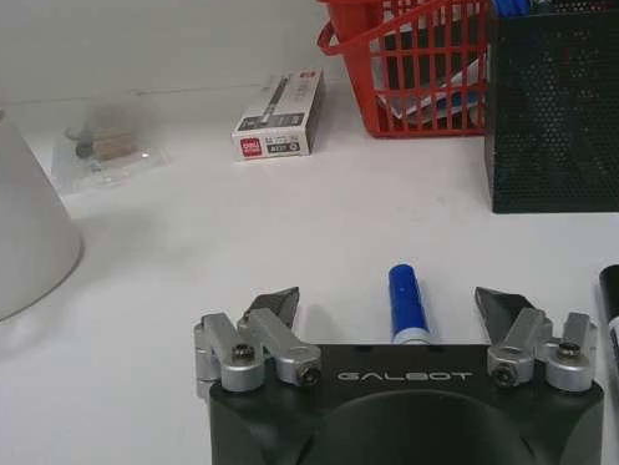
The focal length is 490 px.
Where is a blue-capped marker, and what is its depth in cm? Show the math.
Location: (406, 302)
Opposite edges: (390, 305), (423, 302)
Size in the image = √((423 − 390)² + (305 − 302)²) = 33 px
True size ≈ 1.3 cm
Depth = focal length × true size / size in the image = 490 × 1.3 / 33 = 19.3 cm
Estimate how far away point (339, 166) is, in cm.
35.0
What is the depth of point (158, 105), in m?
0.511
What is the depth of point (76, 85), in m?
0.555
